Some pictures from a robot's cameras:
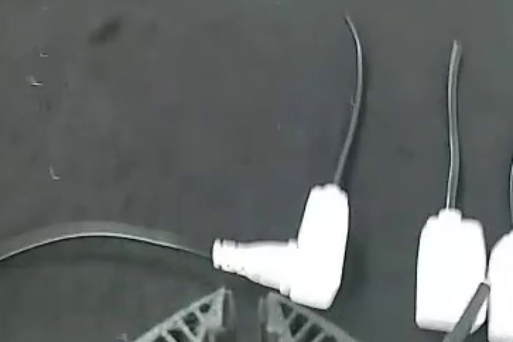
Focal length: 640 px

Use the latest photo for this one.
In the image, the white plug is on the right.
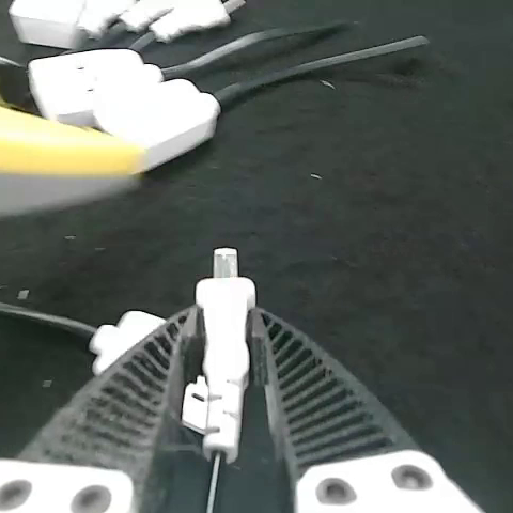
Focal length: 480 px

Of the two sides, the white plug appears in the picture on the left.
